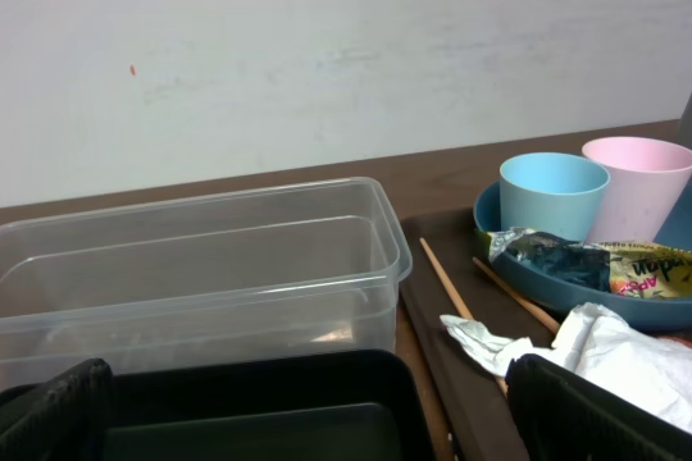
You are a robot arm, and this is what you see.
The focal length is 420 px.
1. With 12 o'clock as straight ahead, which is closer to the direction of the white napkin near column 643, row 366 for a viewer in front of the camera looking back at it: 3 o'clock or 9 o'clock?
9 o'clock.
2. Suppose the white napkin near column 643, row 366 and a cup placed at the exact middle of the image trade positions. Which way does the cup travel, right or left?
Right.
